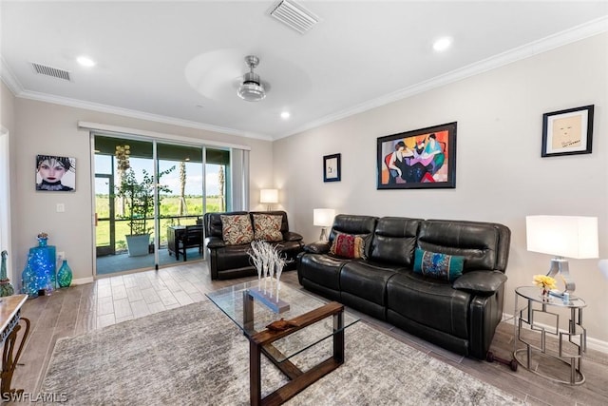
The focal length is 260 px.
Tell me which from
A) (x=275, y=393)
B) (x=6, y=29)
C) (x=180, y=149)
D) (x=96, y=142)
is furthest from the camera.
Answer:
(x=180, y=149)

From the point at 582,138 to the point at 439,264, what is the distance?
157 centimetres

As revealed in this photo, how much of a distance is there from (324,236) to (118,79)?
11.2 ft

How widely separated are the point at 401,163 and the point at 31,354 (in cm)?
414

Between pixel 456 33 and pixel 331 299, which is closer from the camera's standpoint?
pixel 456 33

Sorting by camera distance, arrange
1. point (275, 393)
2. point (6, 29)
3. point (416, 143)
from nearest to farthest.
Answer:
point (275, 393), point (6, 29), point (416, 143)

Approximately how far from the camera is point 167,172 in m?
4.69

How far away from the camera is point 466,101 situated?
2.84m

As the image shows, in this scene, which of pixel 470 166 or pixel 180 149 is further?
pixel 180 149

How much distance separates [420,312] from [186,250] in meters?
4.26

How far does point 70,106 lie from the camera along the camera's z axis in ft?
12.0

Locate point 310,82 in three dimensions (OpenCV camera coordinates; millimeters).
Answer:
(76, -1478, 3129)

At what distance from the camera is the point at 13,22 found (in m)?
2.05

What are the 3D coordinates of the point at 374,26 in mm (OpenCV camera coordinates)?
(584, -1459, 2109)

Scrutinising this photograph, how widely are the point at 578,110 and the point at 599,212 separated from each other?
0.87 metres

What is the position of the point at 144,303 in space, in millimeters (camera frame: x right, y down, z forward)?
(-1893, 1198, 3039)

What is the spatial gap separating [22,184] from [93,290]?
165 centimetres

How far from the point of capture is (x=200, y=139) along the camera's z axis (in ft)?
16.0

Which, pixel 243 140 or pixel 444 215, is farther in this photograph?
pixel 243 140

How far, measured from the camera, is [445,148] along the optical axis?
3010 mm

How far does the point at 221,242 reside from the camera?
4.01 meters

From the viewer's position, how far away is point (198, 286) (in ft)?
11.8

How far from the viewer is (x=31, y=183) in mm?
3408
